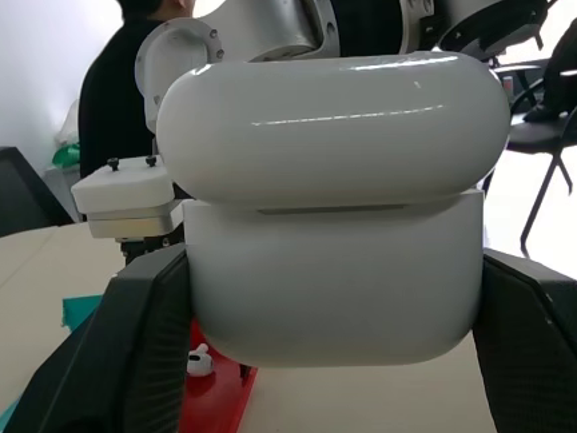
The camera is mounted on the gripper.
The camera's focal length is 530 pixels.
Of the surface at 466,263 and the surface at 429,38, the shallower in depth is the surface at 466,263.
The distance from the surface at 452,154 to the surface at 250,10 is 22.8 cm.
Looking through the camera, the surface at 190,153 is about 7.9 cm away.
